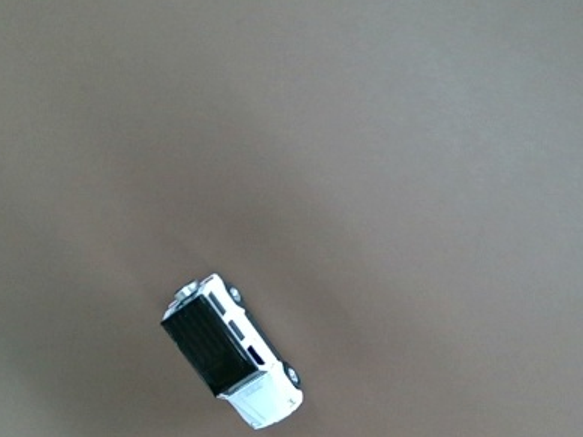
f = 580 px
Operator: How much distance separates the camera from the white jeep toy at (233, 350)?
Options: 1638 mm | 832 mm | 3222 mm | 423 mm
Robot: 423 mm
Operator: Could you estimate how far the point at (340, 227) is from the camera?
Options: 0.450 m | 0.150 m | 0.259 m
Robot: 0.450 m
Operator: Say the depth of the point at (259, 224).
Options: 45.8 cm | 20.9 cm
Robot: 45.8 cm
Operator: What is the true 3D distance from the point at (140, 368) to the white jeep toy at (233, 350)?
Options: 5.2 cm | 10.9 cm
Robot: 10.9 cm
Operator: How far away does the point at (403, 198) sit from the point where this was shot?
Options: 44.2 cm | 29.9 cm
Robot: 44.2 cm
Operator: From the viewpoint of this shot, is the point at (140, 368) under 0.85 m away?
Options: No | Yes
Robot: Yes
